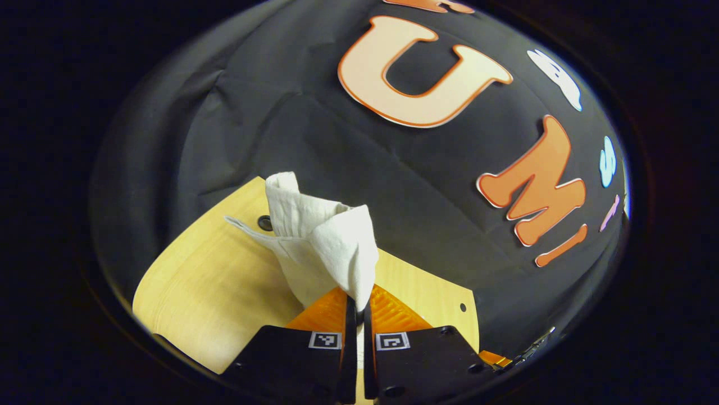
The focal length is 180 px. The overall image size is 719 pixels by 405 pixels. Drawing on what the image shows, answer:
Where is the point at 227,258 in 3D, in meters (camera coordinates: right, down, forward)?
(-0.323, 0.150, 0.341)

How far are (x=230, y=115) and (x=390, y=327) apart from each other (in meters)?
0.620

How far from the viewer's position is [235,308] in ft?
0.850

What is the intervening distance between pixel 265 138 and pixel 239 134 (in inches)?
3.69

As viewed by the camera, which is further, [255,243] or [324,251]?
[255,243]

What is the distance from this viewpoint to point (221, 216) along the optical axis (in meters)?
0.416

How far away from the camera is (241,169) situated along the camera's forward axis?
0.518 m

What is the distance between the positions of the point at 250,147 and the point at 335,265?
0.555 meters

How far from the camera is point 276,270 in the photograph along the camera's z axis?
1.306 feet

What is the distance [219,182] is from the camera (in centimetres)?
47.3

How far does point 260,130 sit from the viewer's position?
436mm

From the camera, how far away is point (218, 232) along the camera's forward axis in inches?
14.80

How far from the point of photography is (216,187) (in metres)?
0.470

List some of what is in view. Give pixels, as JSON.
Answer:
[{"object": "wooden table", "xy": [208, 292]}]

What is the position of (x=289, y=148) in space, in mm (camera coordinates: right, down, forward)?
(-203, -190, 480)

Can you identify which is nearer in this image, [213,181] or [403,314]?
[403,314]

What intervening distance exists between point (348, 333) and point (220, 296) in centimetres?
39.1

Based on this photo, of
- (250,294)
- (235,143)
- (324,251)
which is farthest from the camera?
(235,143)
